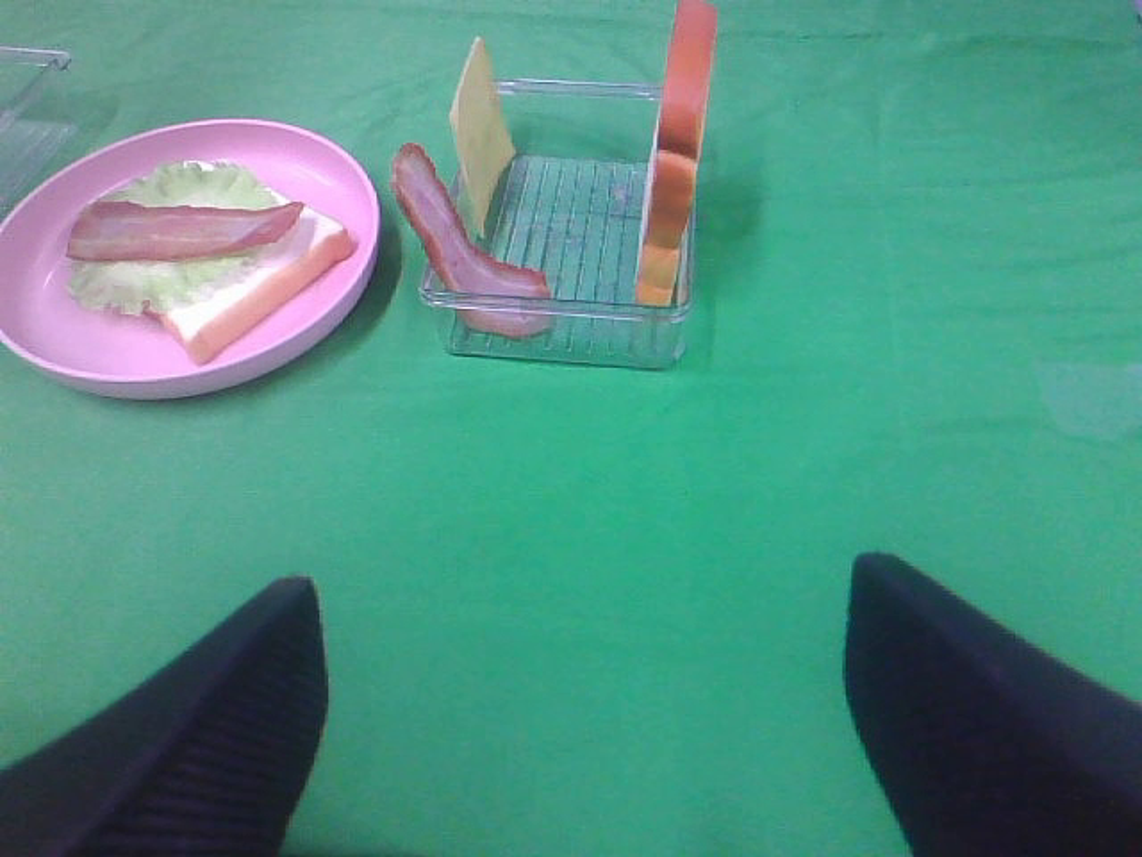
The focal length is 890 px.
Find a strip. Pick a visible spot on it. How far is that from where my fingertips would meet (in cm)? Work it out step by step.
Where the fingertips would meet: pixel (572, 629), depth ≈ 12.0 cm
Strip: pixel (116, 231), depth ≈ 47.4 cm
Ahead = object depth − fingertip depth = 47.4 − 12.0 = 35.4 cm
Right of the fingertips ≈ -23.9 cm
Down from the fingertips ≈ -11.9 cm
Distance = √(ahead² + right² + down²) = √(35.4² + (-23.9)² + (-11.9)²) = 44.3 cm
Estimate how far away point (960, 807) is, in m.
0.092
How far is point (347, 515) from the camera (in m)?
0.403
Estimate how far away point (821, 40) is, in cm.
63.9
